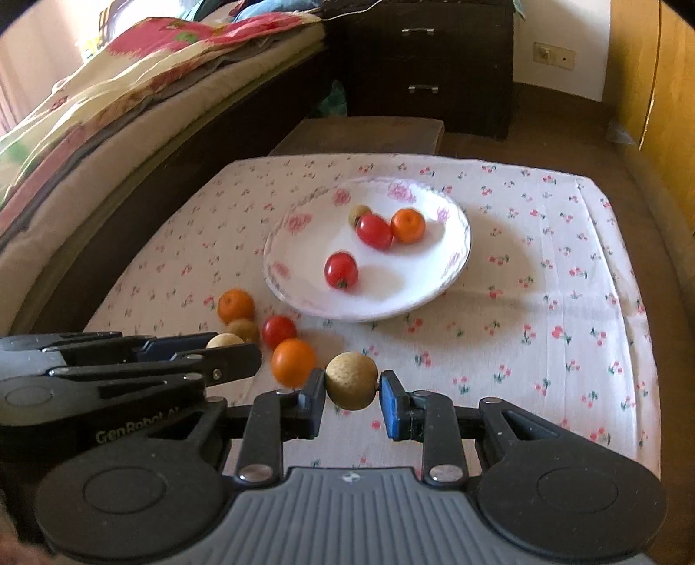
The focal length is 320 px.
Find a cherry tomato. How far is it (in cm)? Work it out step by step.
Position in the image: (341, 273)
Edges: (341, 251), (341, 288)
Size in the image = 288 − 251 = 37 px
True size ≈ 3.1 cm
Depth = focal length × true size ÷ size in the image = 320 × 3.1 ÷ 37 = 26.8 cm
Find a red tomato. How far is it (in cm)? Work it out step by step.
Position in the image: (278, 328)
Edges: (262, 338), (293, 321)
Size in the image = √((293 − 262)² + (338 − 321)²) = 35 px
True size ≈ 2.8 cm
Depth = focal length × true size ÷ size in the image = 320 × 2.8 ÷ 35 = 25.6 cm
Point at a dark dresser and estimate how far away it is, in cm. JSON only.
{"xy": [423, 59], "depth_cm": 74.6}
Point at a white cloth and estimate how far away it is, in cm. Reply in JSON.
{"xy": [541, 322], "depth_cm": 23.0}
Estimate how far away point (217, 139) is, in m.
0.50
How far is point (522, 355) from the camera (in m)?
0.22
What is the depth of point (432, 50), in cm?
71.1
